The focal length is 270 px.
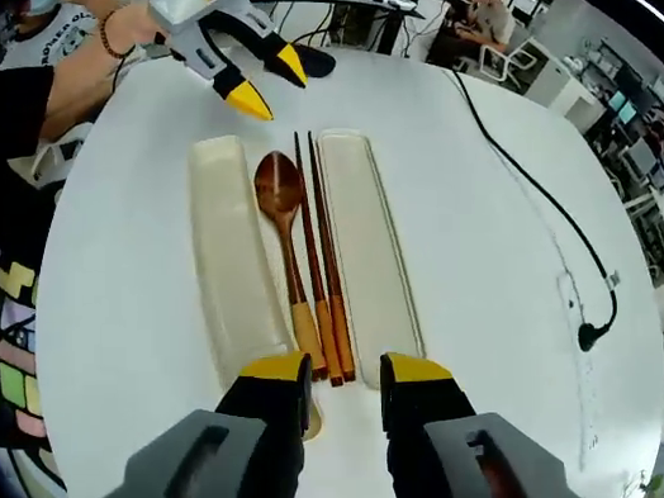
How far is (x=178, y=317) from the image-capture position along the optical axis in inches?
6.61

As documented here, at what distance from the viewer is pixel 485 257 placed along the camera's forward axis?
9.22 inches

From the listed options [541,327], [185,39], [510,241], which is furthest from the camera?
[510,241]

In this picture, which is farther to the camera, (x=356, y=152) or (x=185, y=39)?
(x=356, y=152)

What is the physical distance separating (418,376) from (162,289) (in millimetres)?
183

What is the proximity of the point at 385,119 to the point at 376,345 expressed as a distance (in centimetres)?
25.6

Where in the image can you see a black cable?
[588, 336]

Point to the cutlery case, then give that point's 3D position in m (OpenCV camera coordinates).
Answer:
[235, 266], at (-0.073, 0.014, 0.191)

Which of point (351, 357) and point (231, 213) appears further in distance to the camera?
point (231, 213)

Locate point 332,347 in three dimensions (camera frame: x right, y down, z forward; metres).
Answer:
(0.000, 0.068, 0.174)

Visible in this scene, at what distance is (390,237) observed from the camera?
225 millimetres

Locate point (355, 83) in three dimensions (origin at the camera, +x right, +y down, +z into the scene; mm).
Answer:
(30, -234, 323)

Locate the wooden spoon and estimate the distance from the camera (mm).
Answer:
(285, 241), 202 mm

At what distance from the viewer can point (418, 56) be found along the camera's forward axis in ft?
4.908

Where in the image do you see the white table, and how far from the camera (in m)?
(491, 222), 0.255 m

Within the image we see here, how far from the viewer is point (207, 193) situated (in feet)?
0.696

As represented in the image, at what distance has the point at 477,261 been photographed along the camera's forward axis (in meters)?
0.230

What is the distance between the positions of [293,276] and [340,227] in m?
0.059

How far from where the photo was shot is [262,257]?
19.8 centimetres

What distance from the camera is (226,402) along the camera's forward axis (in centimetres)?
7.2

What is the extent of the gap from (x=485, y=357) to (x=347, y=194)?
0.193 metres
